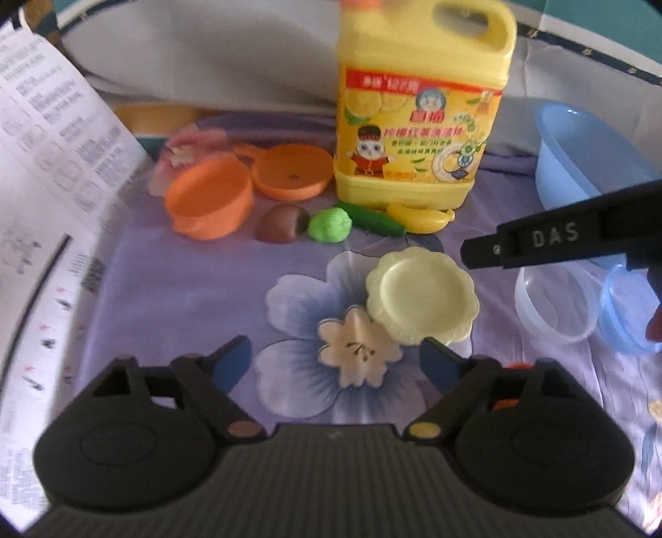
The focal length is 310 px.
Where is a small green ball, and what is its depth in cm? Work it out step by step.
Pixel: (332, 224)
Edges: (309, 224), (352, 225)
Apparent size = √((352 - 309)² + (225 - 224)²) = 43 px
True size ≈ 3.8 cm
Distance from the camera = focal length · true size / apparent size = 310 · 3.8 / 43 = 27.4 cm
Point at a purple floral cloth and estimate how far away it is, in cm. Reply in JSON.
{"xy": [173, 296], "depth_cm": 24.8}
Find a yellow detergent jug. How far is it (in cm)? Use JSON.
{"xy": [421, 85], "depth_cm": 20.4}
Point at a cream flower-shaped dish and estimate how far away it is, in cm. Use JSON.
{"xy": [419, 294], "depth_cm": 25.2}
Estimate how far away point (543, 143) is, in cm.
28.7
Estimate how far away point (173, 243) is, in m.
0.282
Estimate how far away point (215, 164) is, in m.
0.314
